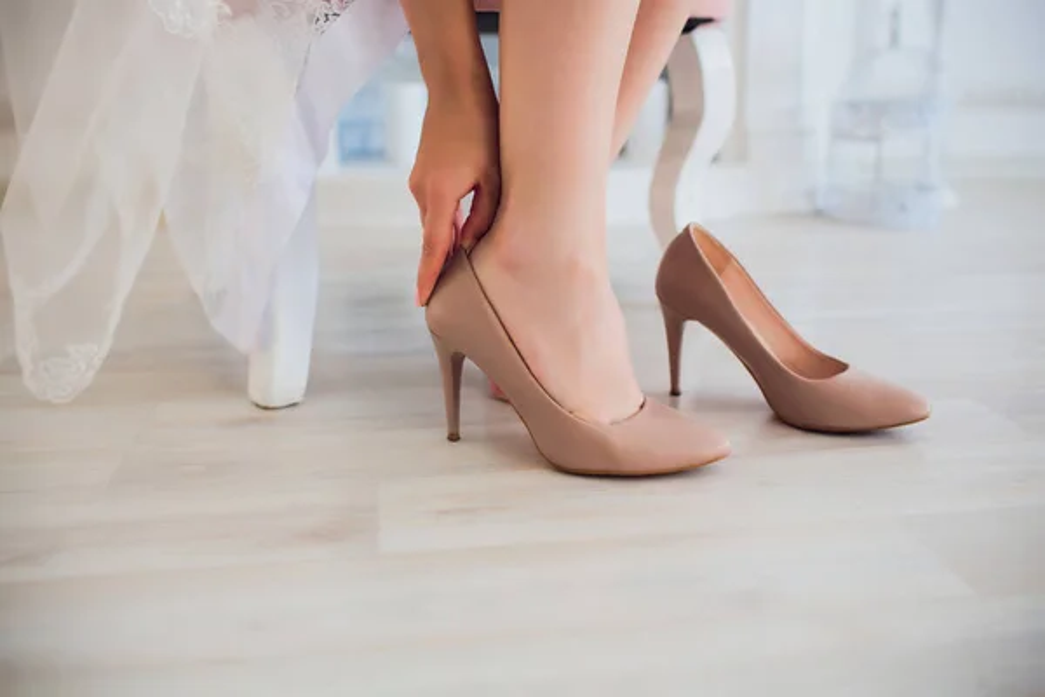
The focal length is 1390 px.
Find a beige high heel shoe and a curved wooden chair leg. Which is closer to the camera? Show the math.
Beige high heel shoe: at (533, 403), depth ~ 93.7 cm
Curved wooden chair leg: at (692, 126), depth ~ 139.6 cm
Compare the depths: 93.7 < 139.6
Answer: beige high heel shoe
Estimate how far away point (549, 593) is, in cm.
79.2
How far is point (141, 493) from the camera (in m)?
0.915
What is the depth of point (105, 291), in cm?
94.7
